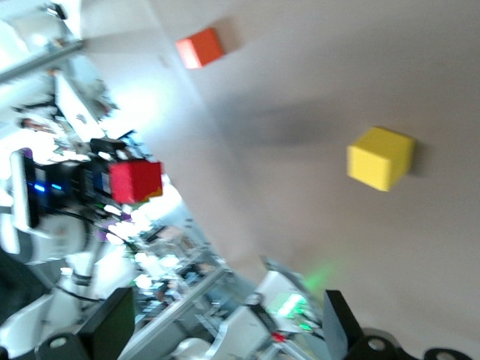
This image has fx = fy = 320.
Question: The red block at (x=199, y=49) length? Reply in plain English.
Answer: In real life, the red block at (x=199, y=49) is about 68 millimeters long.

